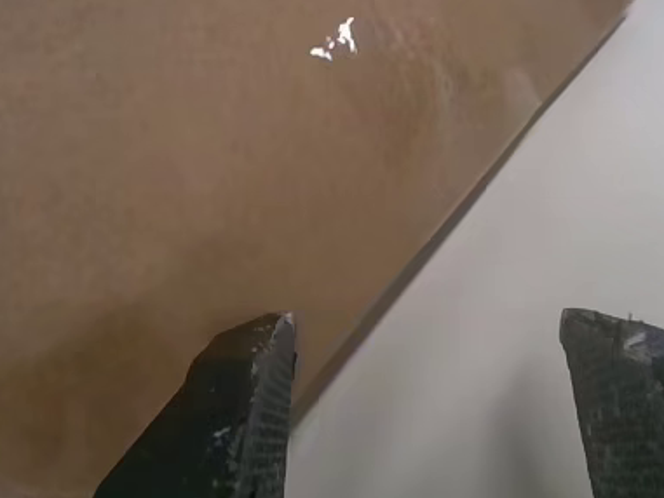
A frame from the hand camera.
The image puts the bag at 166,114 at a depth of 0.10 metres.
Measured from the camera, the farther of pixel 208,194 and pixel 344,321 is pixel 344,321.
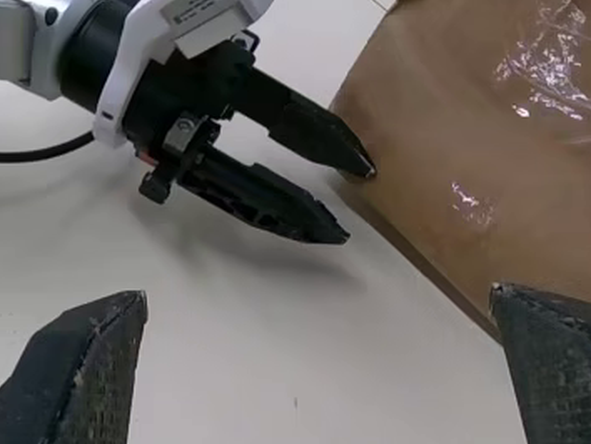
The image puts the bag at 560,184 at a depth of 0.27 metres.
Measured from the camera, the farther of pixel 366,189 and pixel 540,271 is pixel 366,189.
